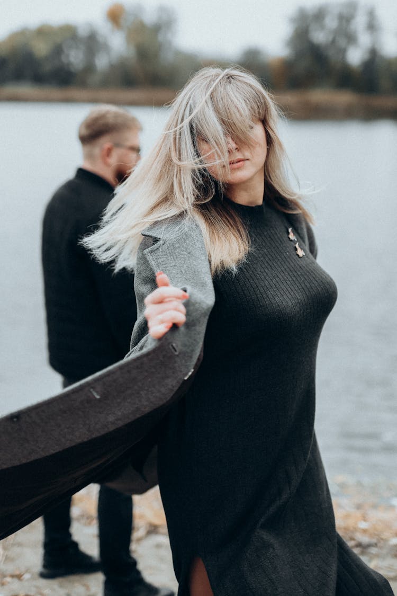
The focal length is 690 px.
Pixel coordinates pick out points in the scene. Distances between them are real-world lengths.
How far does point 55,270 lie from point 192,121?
4.06 ft

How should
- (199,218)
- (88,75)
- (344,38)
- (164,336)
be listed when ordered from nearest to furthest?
(164,336)
(199,218)
(88,75)
(344,38)

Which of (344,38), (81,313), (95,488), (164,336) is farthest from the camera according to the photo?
(344,38)

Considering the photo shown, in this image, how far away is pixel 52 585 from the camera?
299cm

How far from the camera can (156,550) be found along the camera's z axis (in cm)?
329

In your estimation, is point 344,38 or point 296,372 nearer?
point 296,372

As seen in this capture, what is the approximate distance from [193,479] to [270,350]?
0.42 metres

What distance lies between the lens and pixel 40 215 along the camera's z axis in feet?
65.9

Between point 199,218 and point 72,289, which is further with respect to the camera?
point 72,289

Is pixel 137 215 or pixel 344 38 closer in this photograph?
pixel 137 215

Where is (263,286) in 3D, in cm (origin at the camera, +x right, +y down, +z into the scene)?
(17, -3, 184)

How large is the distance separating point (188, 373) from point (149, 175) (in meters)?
0.63

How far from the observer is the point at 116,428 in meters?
1.59

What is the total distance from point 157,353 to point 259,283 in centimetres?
42

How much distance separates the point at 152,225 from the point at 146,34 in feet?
82.1

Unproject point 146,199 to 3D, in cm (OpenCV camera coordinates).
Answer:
(-14, -27, 191)

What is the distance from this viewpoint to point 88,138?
10.3 feet

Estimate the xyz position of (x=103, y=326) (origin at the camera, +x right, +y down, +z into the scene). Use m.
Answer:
(-0.39, 0.12, 2.81)

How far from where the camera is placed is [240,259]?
184cm

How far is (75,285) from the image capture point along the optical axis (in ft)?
9.23

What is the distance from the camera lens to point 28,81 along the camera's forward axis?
68.6 ft

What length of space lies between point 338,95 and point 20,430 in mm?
28812

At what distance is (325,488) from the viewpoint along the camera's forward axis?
2.07m
